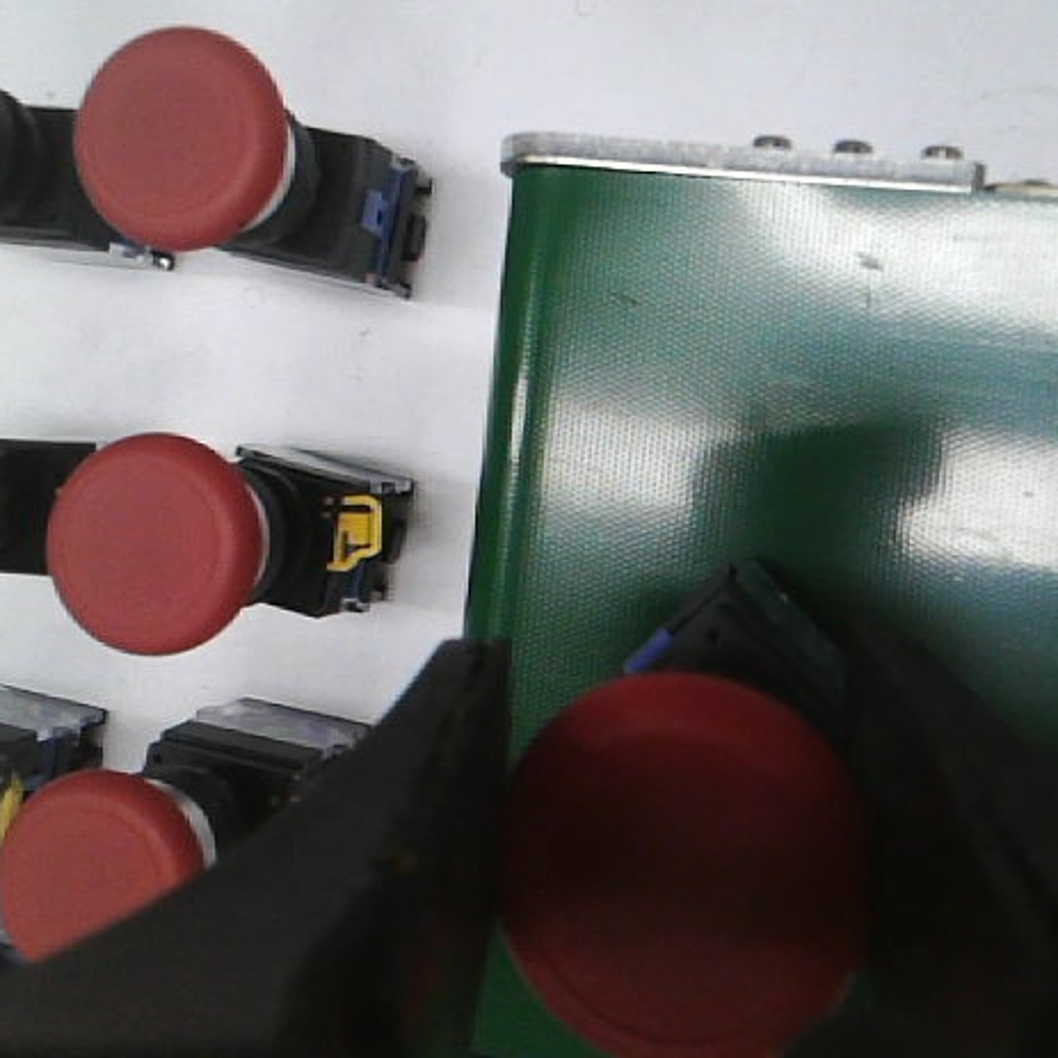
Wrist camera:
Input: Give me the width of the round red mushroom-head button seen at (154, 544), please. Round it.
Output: about 0.04 m
